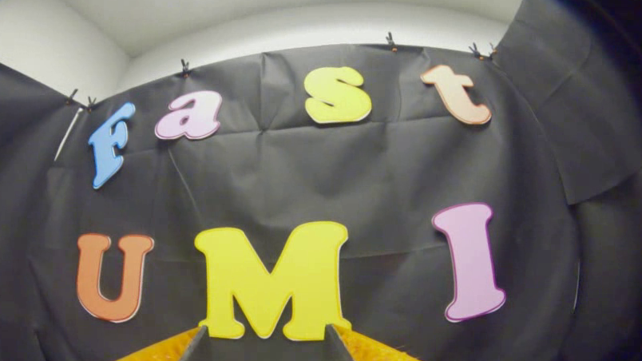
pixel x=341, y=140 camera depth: 25 inches.
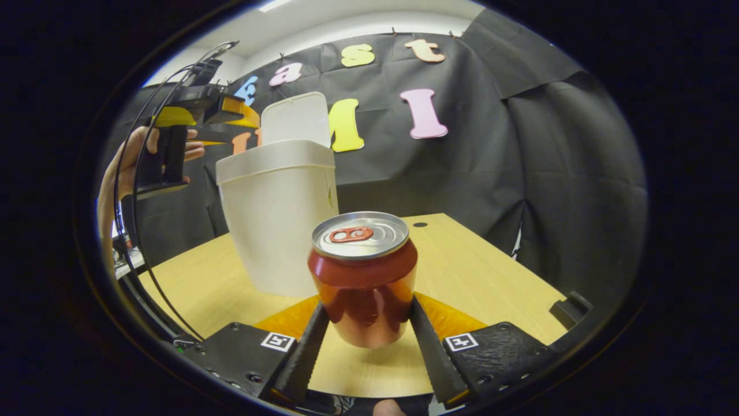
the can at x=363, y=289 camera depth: 3 inches.
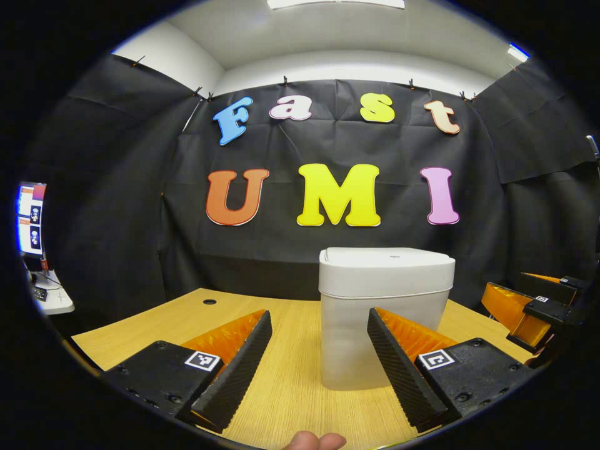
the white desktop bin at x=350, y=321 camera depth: 9 inches.
